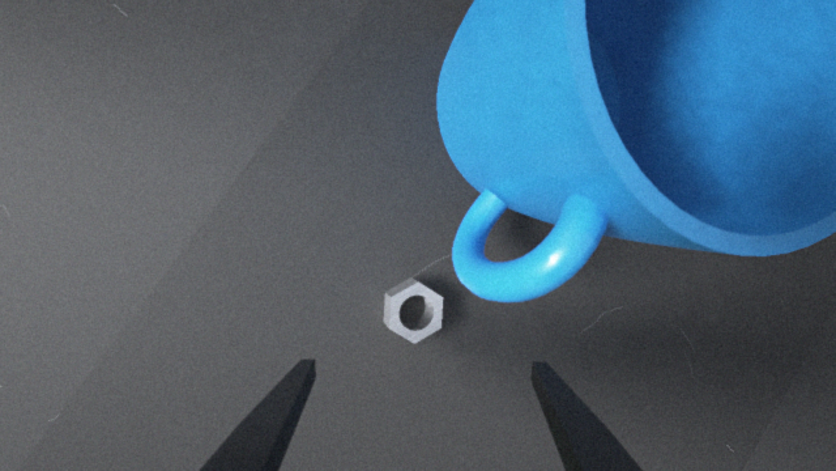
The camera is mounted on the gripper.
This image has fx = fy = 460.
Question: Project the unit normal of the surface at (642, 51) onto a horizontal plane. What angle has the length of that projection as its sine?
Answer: 82 degrees.

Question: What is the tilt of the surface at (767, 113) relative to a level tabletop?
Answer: 88 degrees.

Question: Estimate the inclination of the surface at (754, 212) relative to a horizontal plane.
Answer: 89 degrees.

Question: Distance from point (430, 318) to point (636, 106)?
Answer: 12 centimeters.

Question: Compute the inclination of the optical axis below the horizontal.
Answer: 74 degrees.

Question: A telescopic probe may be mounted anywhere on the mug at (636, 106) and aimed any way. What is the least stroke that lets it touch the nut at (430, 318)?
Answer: 2 centimeters.

